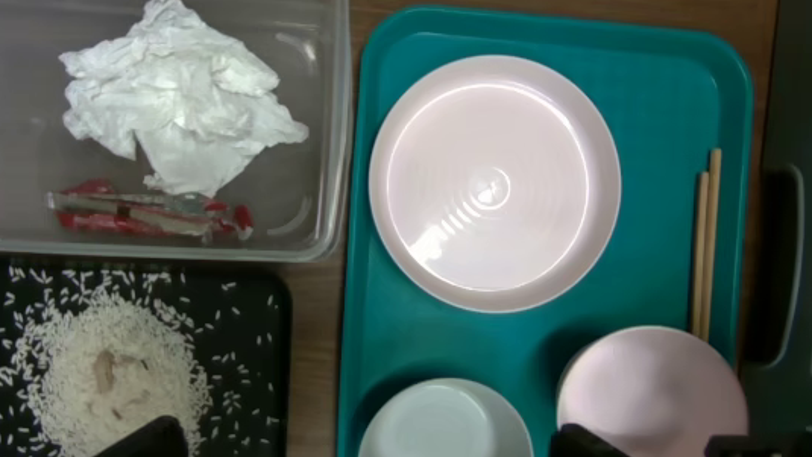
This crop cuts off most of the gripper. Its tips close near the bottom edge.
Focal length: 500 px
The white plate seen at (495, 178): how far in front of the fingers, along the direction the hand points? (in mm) 298 millimeters
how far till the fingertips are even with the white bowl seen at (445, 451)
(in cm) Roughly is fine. 21 centimeters
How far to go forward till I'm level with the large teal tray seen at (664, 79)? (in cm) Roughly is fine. 34 centimeters
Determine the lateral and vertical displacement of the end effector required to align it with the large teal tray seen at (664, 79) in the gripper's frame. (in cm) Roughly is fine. right 23 centimeters, up 4 centimeters
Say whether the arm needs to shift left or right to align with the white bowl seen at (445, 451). right
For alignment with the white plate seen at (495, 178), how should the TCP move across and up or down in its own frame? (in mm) right 96 millimeters, down 31 millimeters
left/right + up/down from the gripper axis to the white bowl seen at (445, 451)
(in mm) right 58 millimeters, down 218 millimeters
